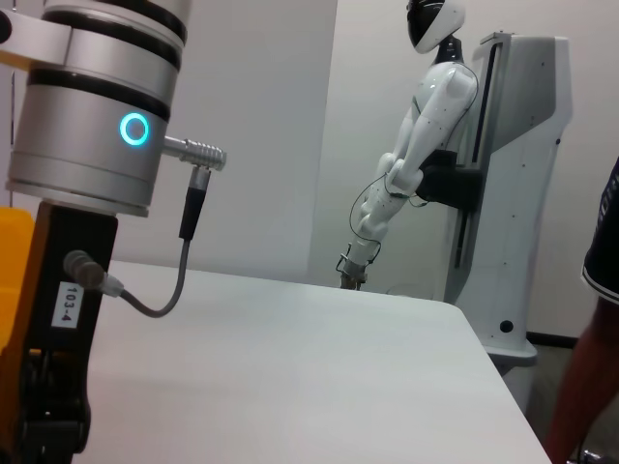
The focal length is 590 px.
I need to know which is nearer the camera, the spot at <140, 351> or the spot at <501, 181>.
the spot at <140, 351>
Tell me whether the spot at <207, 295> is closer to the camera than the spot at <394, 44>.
yes
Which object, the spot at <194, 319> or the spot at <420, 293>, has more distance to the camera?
the spot at <420, 293>
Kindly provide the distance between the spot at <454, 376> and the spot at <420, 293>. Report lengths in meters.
approximately 2.227 metres
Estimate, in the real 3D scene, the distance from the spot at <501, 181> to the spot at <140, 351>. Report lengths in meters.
approximately 1.702 metres
